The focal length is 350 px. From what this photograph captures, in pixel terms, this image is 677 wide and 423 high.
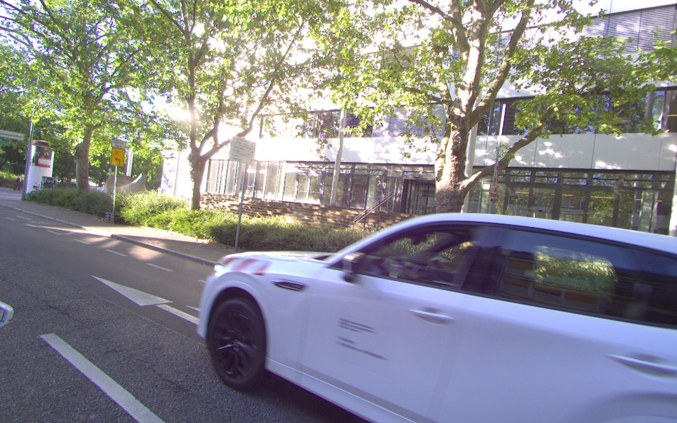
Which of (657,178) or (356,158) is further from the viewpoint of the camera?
(356,158)

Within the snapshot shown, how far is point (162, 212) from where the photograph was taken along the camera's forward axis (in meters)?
14.8

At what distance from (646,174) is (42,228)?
2559 cm

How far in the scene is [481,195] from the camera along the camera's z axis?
20603 millimetres

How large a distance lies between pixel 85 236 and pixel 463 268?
484 inches

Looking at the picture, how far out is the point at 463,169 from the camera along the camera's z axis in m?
8.70

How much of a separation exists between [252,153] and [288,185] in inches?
676

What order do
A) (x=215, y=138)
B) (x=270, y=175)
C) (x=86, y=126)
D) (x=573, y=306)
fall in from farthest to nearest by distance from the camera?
(x=270, y=175) → (x=86, y=126) → (x=215, y=138) → (x=573, y=306)

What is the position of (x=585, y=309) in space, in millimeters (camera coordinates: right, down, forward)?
(2123, 739, 3006)

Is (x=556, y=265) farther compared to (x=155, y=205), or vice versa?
(x=155, y=205)

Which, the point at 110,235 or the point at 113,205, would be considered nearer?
the point at 110,235

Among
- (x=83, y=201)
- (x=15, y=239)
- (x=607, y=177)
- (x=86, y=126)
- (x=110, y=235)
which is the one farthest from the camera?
(x=607, y=177)

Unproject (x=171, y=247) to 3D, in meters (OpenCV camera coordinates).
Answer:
(-5.24, 0.79, 10.79)

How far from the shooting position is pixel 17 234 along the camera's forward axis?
9.70m

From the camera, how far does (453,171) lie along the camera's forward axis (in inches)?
341

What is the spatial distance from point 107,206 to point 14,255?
993 centimetres

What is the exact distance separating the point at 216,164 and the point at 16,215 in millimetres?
19137

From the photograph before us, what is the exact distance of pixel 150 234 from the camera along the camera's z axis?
42.5ft

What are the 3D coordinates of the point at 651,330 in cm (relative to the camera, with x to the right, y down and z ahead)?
(239, 81, 267)

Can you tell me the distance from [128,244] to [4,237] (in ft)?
9.23

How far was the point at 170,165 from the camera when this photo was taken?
36053 mm

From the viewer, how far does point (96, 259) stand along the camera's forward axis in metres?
7.72

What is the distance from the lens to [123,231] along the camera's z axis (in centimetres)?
1295
